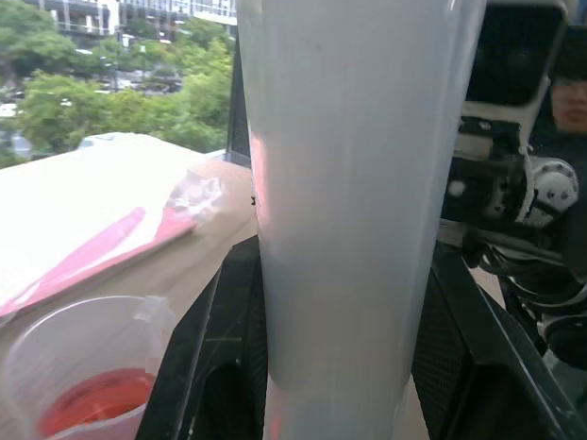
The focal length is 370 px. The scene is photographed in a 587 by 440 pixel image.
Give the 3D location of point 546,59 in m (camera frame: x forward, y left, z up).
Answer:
(0.135, -0.092, 0.058)

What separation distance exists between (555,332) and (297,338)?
0.994 ft

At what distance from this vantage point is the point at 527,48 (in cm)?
13.3

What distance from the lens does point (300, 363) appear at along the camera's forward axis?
76 mm

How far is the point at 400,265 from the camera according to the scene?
63 millimetres

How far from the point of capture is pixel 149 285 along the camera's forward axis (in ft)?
1.32

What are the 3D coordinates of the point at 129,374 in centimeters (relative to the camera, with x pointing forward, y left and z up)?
(26.3, 11.6, -10.9)

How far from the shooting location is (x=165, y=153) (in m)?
0.73

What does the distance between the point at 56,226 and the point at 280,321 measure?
1.535ft

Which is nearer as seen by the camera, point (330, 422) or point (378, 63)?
point (378, 63)

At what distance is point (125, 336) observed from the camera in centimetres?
25.9

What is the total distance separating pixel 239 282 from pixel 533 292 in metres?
0.27

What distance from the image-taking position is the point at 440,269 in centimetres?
7.0

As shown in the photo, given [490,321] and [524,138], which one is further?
[524,138]

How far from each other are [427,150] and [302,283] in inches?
1.21

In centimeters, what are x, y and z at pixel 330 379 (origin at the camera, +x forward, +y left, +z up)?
(7.6, -0.8, -3.3)

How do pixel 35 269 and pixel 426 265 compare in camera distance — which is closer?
pixel 426 265

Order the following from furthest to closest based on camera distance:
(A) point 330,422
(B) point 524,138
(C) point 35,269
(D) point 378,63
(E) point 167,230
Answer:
(E) point 167,230, (C) point 35,269, (B) point 524,138, (A) point 330,422, (D) point 378,63

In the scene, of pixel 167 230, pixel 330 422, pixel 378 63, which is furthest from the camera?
pixel 167 230

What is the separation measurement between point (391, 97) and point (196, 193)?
52.7cm

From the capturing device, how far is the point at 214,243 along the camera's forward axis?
492 mm

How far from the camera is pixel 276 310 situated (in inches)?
2.87
